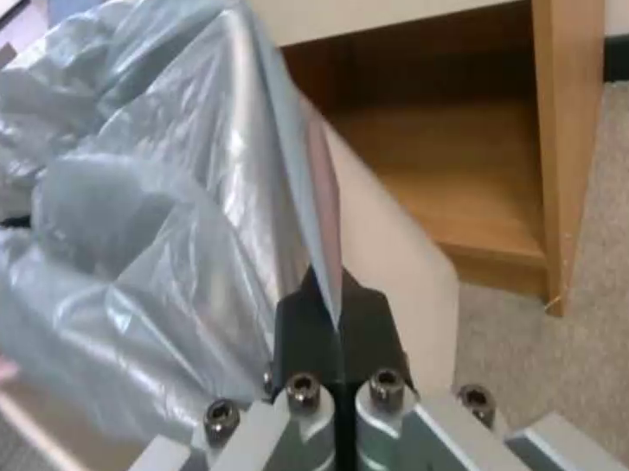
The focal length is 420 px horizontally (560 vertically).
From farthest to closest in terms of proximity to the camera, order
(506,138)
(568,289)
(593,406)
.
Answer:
1. (506,138)
2. (568,289)
3. (593,406)

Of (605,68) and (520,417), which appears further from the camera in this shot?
(605,68)

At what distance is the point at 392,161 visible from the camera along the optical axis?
0.618 metres

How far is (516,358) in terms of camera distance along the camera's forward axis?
18.21 inches

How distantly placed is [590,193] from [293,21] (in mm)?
404

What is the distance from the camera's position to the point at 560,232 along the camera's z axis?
423 millimetres

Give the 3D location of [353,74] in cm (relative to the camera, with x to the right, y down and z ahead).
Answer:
(7.1, -22.3, 78.6)

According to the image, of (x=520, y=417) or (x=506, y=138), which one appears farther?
(x=506, y=138)

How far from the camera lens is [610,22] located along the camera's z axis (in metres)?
0.589

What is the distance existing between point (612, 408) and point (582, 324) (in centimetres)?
7.3

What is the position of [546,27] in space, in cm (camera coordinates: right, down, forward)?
(17.0, -11.5, 31.7)

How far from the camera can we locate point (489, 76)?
634 millimetres

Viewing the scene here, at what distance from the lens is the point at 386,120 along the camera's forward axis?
2.213ft

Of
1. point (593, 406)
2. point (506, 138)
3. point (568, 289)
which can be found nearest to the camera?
point (593, 406)

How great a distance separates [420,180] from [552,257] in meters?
0.183

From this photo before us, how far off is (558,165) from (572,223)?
110 mm

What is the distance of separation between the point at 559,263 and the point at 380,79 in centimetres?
40.0

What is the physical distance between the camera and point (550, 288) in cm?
45.9

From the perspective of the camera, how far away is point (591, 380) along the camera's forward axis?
0.421m

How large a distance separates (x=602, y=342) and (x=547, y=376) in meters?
0.059

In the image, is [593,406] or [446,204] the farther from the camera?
[446,204]

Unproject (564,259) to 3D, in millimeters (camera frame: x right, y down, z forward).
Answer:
(263, 19, 453)

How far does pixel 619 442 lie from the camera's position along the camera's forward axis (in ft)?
1.269
